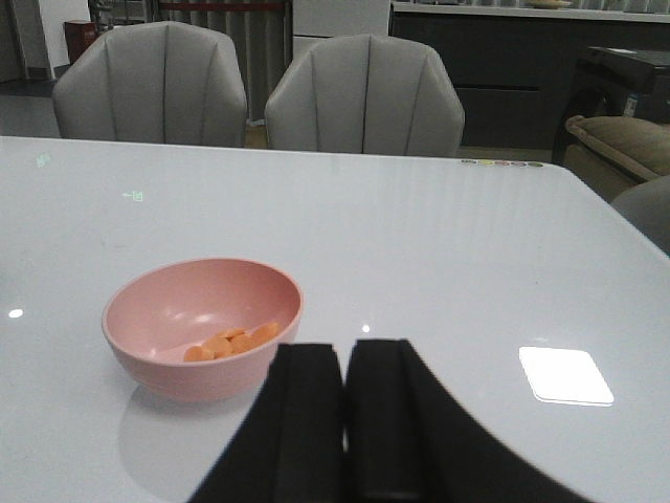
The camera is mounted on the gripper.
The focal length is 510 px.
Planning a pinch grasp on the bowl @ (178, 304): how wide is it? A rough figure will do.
122 mm
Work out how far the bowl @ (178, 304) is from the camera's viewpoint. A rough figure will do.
376 mm
